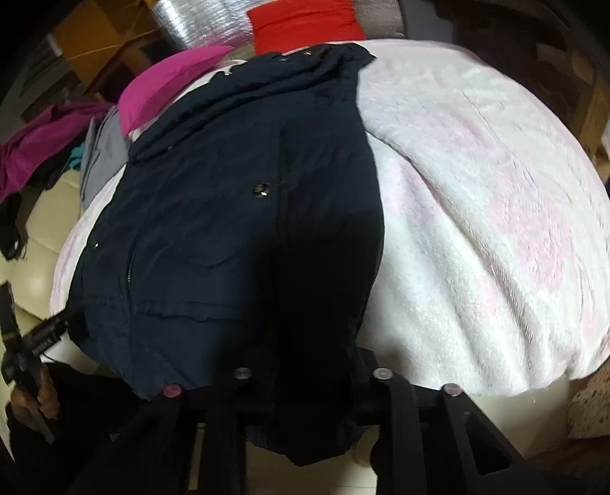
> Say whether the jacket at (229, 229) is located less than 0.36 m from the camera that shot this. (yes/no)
yes
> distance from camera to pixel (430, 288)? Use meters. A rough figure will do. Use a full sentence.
The distance from the camera to pixel (430, 288) comes out to 0.12 m.
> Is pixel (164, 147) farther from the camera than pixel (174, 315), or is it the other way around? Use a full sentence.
Of pixel (164, 147) and pixel (174, 315), the one with the larger depth is pixel (164, 147).
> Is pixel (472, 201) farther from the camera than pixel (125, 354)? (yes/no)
no
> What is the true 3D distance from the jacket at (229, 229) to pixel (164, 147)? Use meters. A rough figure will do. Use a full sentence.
Going straight from the jacket at (229, 229) to pixel (164, 147) covers 0.31 m.
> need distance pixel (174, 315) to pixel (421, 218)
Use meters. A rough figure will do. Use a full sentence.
The actual distance between pixel (174, 315) and pixel (421, 218) is close to 0.17 m.
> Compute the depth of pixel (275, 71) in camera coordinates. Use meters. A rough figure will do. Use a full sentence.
In this image, the depth of pixel (275, 71) is roughly 0.23 m.
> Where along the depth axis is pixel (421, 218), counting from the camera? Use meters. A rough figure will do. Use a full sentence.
The estimated depth of pixel (421, 218) from the camera is 0.13 m.
